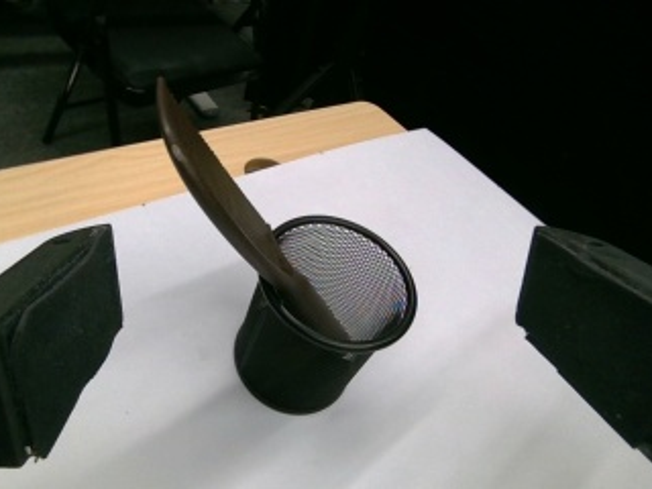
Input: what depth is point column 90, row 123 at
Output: The camera sees point column 90, row 123 at a depth of 133.7 cm.
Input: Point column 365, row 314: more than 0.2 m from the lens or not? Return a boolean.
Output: True
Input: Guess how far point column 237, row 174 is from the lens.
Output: Point column 237, row 174 has a depth from the camera of 44.9 cm.
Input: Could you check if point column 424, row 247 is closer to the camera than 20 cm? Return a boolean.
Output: False
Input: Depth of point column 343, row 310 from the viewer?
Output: The camera sees point column 343, row 310 at a depth of 28.5 cm.
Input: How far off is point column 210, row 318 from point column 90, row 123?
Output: The straight-line distance between point column 90, row 123 and point column 210, row 318 is 129.7 cm.
